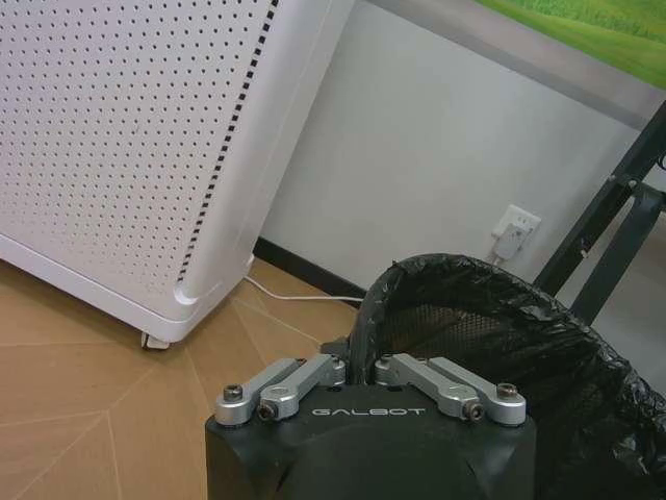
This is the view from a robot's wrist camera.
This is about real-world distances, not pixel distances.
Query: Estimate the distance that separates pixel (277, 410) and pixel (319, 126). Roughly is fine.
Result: ~37 inches
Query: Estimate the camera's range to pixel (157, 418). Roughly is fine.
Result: ~23 inches
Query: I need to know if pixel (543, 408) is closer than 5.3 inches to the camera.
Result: No
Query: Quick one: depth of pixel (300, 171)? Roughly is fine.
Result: ~42 inches
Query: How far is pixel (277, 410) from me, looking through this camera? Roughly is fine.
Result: ~6 inches
